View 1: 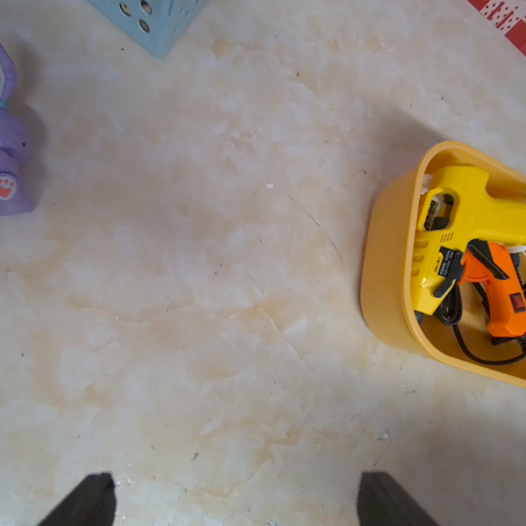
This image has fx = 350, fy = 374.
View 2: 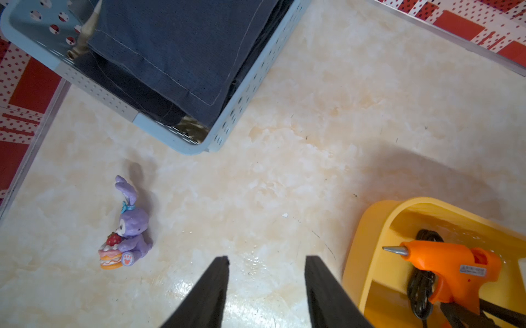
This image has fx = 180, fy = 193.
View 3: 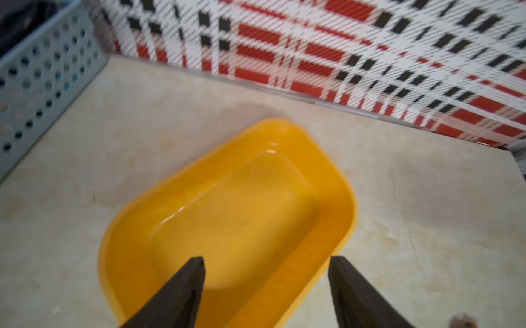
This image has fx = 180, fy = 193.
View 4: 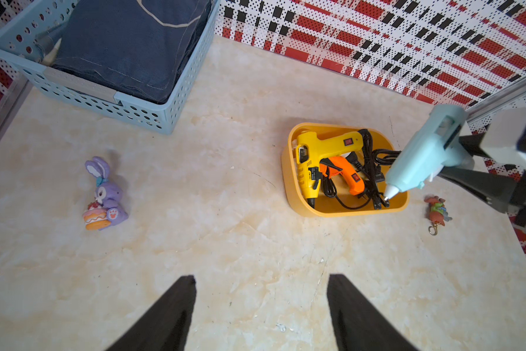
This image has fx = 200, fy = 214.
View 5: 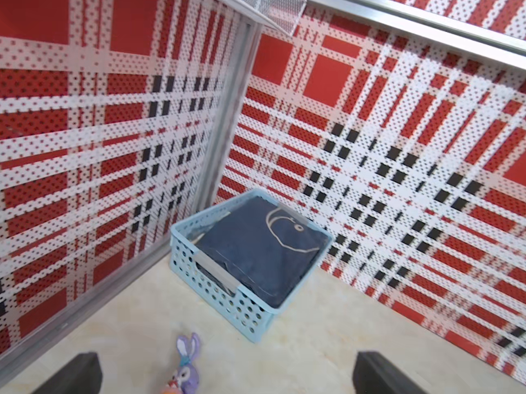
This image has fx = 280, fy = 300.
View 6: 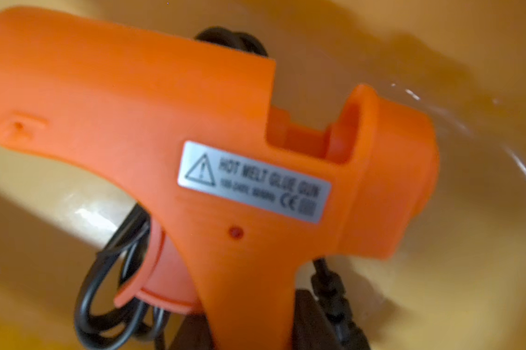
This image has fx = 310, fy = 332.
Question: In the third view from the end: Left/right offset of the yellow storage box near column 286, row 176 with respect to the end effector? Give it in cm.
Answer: right 4.7

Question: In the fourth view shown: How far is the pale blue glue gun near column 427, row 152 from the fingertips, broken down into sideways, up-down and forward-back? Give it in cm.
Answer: right 16.5, up 1.7 and forward 12.0

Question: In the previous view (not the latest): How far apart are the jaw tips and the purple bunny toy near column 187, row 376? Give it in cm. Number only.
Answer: 25.5

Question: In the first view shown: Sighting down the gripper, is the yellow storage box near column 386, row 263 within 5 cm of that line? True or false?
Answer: False.

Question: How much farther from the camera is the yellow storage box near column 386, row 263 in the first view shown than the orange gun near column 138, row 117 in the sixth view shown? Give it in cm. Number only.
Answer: 20.8

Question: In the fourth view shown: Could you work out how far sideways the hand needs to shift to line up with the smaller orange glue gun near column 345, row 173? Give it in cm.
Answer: right 16.0

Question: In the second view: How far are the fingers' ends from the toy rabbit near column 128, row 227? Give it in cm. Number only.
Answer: 18.4

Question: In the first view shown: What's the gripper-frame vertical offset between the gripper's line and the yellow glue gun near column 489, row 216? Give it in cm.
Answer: up 1.8

